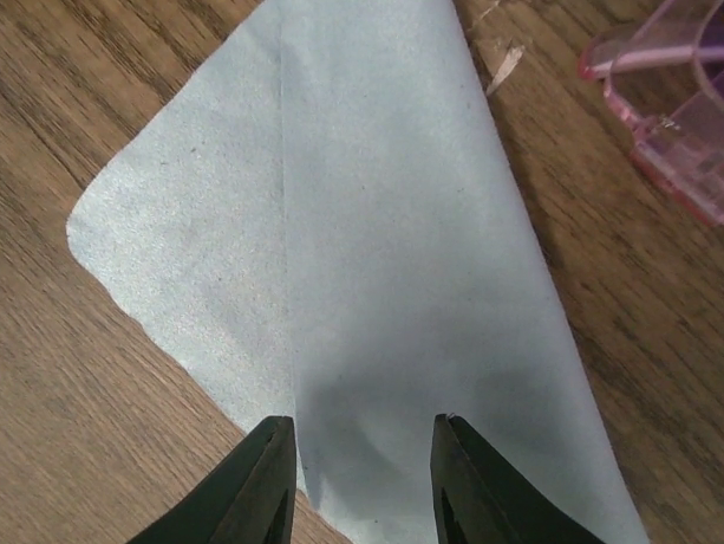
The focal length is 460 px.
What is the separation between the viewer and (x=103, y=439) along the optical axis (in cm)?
11.0

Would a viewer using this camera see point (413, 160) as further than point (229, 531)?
Yes

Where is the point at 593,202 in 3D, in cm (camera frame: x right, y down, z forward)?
(4.8, -1.4, 9.6)

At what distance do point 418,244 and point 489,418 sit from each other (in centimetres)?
4.2

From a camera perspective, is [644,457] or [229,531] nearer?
[229,531]

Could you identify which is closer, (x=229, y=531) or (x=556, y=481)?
(x=229, y=531)

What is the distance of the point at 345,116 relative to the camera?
0.310 feet

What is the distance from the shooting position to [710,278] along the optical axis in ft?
0.318

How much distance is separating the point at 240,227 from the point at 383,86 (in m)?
0.042

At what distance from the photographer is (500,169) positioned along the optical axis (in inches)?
3.63

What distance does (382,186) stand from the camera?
9.6 centimetres

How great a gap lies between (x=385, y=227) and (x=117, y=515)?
0.098 metres

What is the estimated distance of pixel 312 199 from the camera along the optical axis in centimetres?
9.9

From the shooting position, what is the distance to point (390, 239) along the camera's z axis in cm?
9.9

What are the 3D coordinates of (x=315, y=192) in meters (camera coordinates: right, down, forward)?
(-0.010, -0.017, 0.098)

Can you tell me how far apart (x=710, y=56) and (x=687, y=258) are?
0.133 ft

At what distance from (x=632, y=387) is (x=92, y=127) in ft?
0.433

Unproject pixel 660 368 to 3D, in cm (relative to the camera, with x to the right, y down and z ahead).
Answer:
(6.5, 2.1, 10.0)

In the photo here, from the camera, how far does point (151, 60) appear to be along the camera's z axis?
9.8 centimetres

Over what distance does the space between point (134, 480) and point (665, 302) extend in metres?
0.130

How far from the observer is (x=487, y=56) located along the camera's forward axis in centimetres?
9.4
